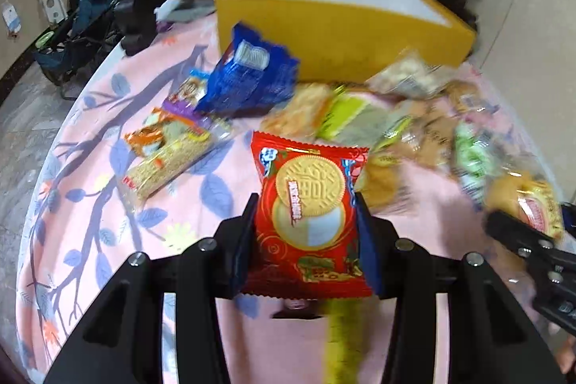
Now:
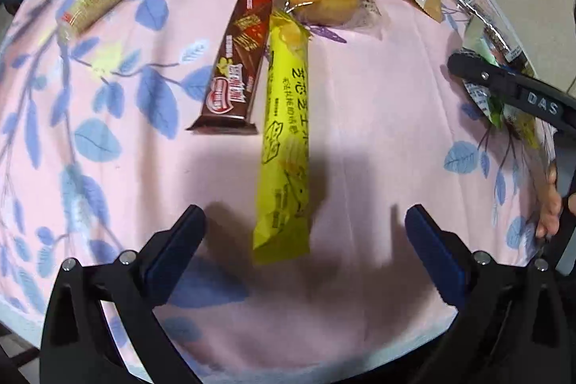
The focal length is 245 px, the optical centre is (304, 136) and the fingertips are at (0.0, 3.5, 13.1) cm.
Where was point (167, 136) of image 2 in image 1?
[251, 316]
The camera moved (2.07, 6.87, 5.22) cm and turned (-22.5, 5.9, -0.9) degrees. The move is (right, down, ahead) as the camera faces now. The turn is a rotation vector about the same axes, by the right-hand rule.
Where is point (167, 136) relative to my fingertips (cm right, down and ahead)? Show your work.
Match in image 1: (251, 316)
Lens distortion: large, but it mostly cancels out here
Corrected for the turn = (251, 316) rotated by (22.5, -5.9, 0.9) degrees = (234, 198)
Disparity in x = 234 − 167 = 67 px
Pixels from centre = 234 − 304 = -70 px
Depth = (focal length × move right − pixels from centre × move ahead) ÷ disparity = (245 × 2.07 − (-70) × 5.22) ÷ 67 = (507.15 − (-365.4)) ÷ 67 = 872.55 ÷ 67 = 13.0 cm
Right of the camera ≈ -8.2 cm
Down from the camera ≈ 0.0 cm
Offset = (right, down, depth) − fingertips = (-8.2, 0.0, 13.0) − (0.0, 3.5, 13.1) = (-8.2, -3.5, -0.1) cm
Between the fingers? no
